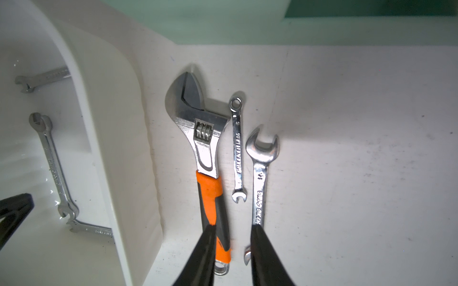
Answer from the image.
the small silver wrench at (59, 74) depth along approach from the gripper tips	9.7 cm
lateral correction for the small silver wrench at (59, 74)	left
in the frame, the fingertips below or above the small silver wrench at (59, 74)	below
